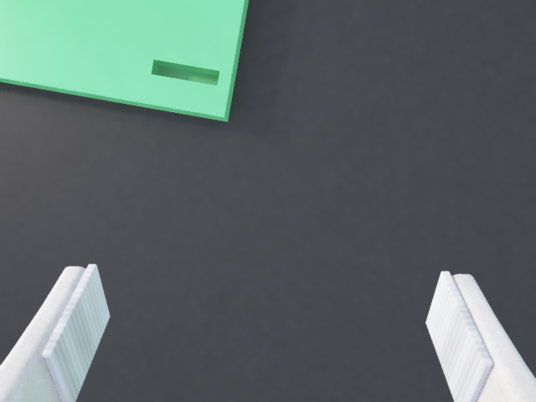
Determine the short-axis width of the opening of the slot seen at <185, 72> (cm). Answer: 1.0 cm.
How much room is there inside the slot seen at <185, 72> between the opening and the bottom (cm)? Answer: 1.6 cm.
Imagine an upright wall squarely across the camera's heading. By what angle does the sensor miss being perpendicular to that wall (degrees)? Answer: 2 deg.
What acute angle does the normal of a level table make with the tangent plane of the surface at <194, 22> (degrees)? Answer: 90 deg.
